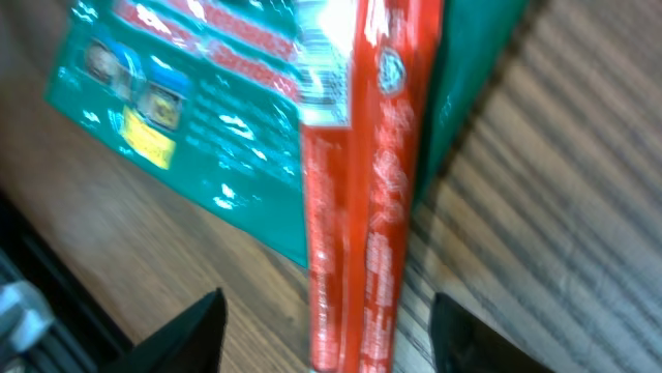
* **the teal packet located at (173, 77) approach depth from the jaw tips (cm):** 4.0
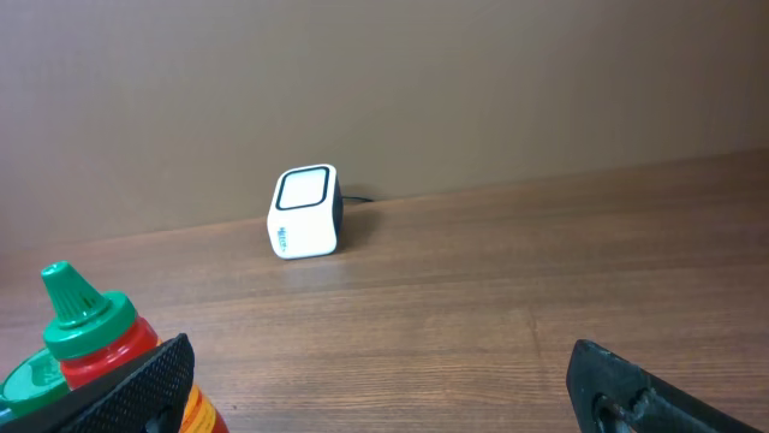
* **the ribbed green cap located at (94, 319) approach depth from the jaw tips (cm):** 7.7
